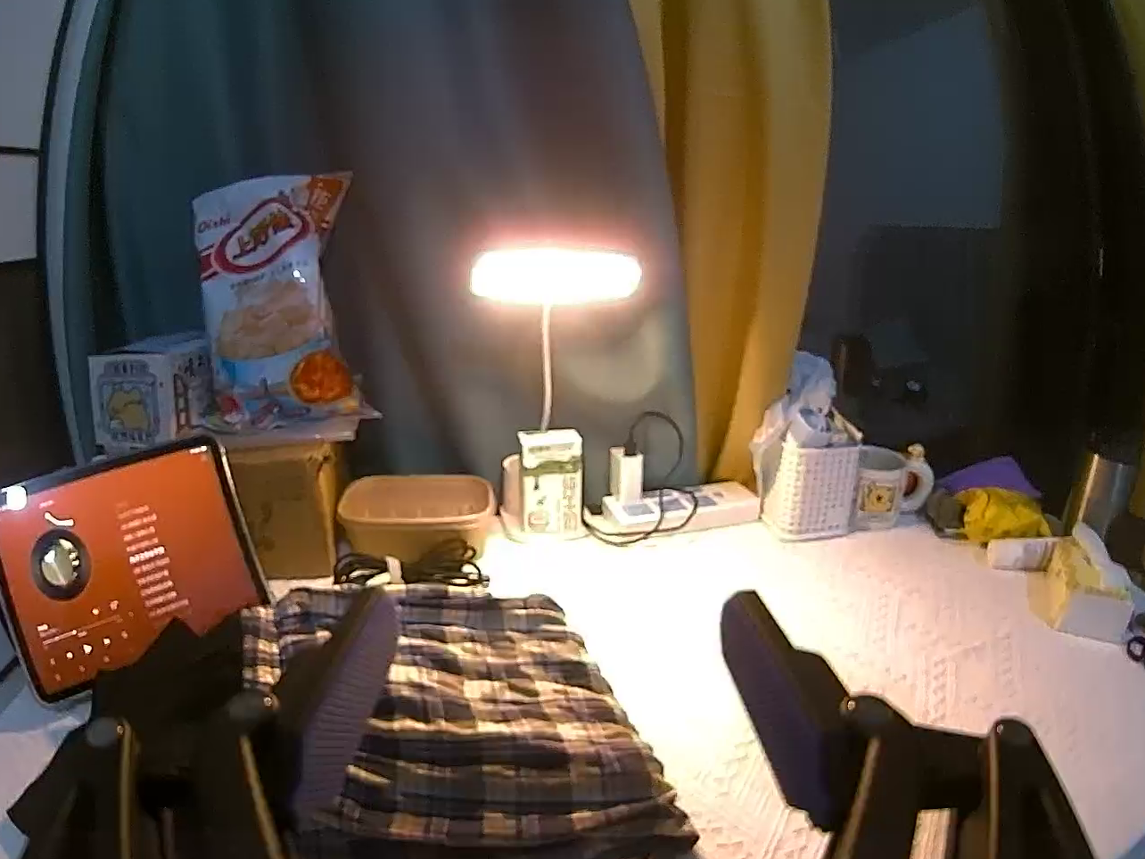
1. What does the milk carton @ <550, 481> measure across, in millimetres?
67 mm
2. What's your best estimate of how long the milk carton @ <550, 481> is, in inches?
4.6 in
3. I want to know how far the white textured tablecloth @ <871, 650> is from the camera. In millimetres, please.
390 mm
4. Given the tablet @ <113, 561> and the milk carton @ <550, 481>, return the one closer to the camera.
the tablet
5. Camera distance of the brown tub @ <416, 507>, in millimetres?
580 mm
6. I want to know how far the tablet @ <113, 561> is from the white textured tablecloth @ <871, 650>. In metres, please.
0.629 m
